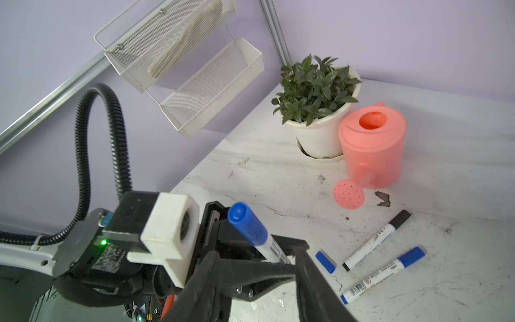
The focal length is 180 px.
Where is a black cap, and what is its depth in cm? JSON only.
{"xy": [401, 217], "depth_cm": 29.9}
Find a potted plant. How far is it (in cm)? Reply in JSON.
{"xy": [317, 99], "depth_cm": 31.5}
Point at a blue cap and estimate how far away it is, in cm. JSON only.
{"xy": [244, 219], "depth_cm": 9.8}
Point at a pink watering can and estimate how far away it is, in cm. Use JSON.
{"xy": [371, 160], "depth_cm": 28.5}
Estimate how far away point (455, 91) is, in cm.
37.8
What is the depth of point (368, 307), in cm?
26.9
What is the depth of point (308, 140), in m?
0.395
